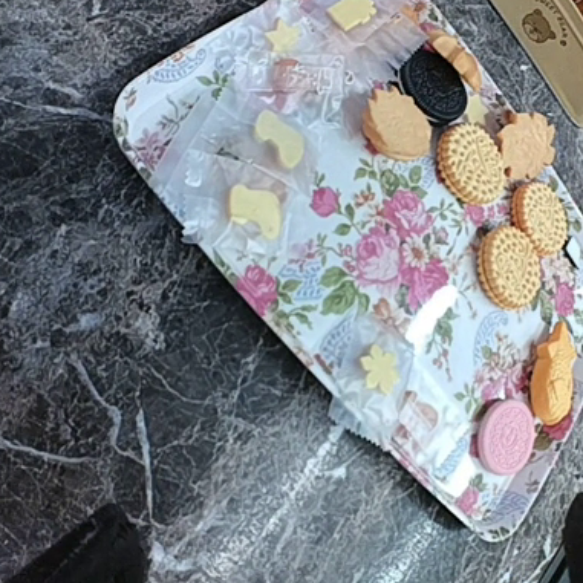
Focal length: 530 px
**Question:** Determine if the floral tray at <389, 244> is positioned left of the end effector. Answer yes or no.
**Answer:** No.

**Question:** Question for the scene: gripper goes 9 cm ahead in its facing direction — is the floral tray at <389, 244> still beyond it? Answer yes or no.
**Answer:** Yes.

